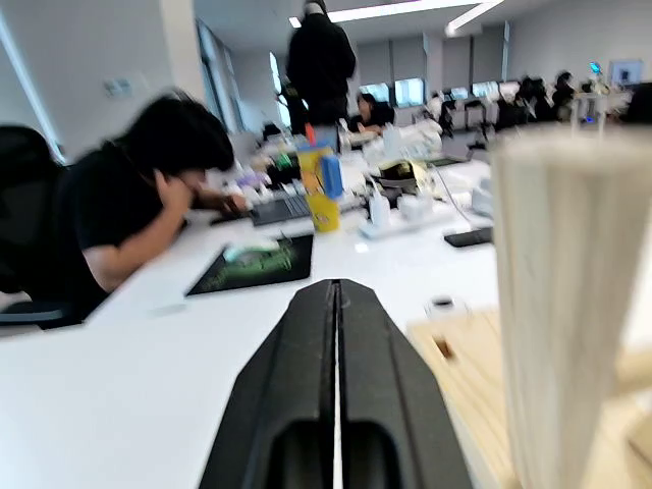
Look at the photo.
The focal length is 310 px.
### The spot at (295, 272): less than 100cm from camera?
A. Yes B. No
A

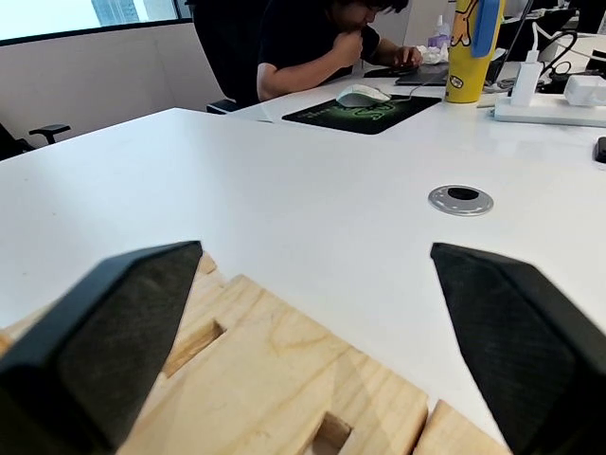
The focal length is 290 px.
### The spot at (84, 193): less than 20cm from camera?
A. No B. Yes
A

